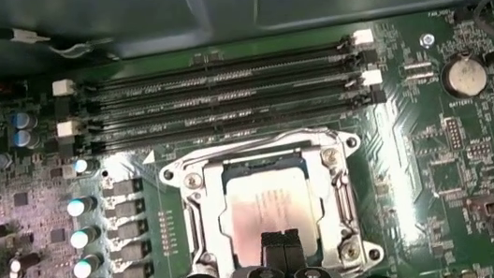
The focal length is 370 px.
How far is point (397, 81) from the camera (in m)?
0.196
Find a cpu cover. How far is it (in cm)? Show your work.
Pixel: (207, 171)
Edges: (187, 231), (354, 197)
Apparent size = √((354 − 187)² + (231 − 197)²) = 170 px
Actual size ≈ 8.3 cm
Depth = focal length × actual size ÷ apparent size = 370 × 8.3 ÷ 170 = 18.1 cm
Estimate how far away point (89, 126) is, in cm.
18.2
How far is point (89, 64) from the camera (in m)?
0.192
